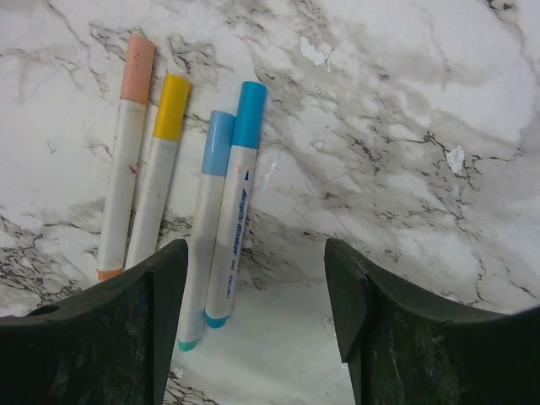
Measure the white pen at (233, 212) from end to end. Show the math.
True size: about 12.2 cm
Edge pixels: (215, 327), (255, 82)
Size in the image = sqrt((255 - 215)^2 + (327 - 82)^2) = 248 px
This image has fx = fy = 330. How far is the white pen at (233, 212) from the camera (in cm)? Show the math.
Depth = focal length * true size / size in the image = 330 * 12.2 / 248 = 16.2 cm
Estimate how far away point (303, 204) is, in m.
0.17
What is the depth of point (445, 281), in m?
0.17
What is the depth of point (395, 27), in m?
0.15
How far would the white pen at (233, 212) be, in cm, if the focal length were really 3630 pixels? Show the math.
Depth = focal length * true size / size in the image = 3630 * 12.2 / 248 = 178.6 cm
